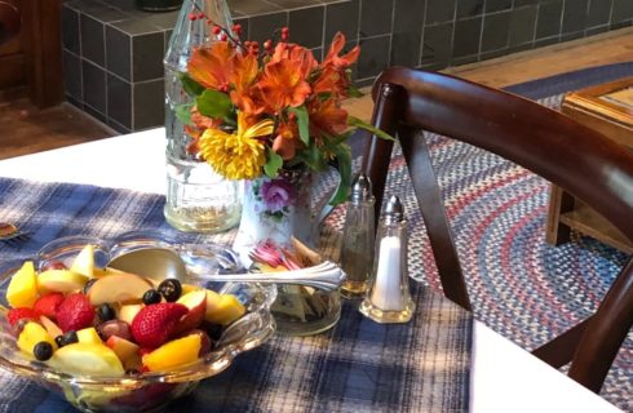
Tip to tip, the salt shaker located at <390, 270> measures about 0.11m.
The longest measurement of the strawberry located at <156, 323> is around 0.05m.
The real width of the strawberry located at <156, 323> is roughly 0.03m.
